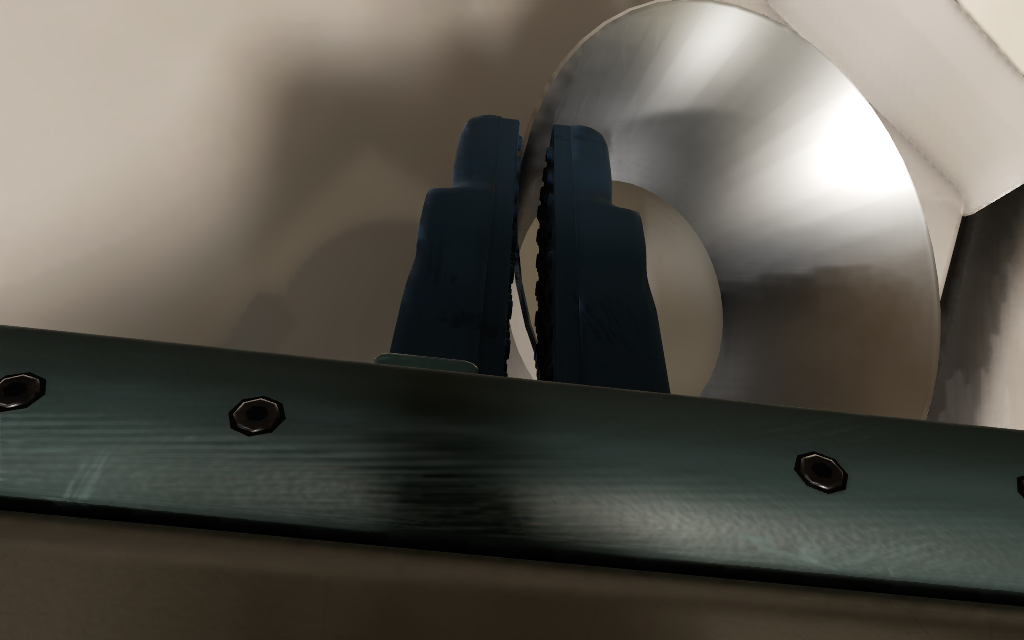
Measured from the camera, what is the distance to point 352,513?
6.5 cm

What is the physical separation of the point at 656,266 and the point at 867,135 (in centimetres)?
6.2

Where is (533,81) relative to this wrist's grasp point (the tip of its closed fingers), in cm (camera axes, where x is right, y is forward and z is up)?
(0.4, 11.7, 5.1)

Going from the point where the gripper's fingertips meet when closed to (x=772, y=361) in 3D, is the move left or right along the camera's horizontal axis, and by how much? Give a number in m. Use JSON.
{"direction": "right", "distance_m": 0.067}

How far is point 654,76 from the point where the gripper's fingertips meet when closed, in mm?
53

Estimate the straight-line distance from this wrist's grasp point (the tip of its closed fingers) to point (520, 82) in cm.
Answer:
12.4

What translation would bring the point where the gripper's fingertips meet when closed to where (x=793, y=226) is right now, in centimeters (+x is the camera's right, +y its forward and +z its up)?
(7.2, 6.0, -0.5)

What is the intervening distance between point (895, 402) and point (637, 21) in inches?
4.30

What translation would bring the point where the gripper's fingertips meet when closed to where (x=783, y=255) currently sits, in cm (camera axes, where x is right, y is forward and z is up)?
(7.1, 6.3, -1.2)

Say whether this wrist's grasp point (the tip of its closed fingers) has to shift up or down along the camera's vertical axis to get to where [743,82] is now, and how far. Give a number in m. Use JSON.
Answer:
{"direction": "up", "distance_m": 0.028}

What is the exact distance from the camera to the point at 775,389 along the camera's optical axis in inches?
8.51

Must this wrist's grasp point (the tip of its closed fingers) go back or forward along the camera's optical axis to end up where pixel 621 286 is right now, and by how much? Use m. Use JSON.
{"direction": "back", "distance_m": 0.046}

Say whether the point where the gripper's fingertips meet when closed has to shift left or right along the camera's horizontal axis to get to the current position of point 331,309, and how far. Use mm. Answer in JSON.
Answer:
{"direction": "left", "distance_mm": 55}

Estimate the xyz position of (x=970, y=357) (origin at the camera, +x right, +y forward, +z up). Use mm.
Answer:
(221, 396, -18)

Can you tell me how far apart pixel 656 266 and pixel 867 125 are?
63 mm

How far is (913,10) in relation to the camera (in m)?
0.334

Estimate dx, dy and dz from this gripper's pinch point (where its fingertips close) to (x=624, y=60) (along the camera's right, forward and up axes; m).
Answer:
(0.021, 0.022, 0.028)

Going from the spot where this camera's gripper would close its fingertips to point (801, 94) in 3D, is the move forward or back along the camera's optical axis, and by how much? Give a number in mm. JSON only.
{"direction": "forward", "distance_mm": 43}

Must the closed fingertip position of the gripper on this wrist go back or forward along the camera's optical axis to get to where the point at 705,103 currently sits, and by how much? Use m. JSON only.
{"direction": "forward", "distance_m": 0.045}

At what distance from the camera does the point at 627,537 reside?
6.6 cm
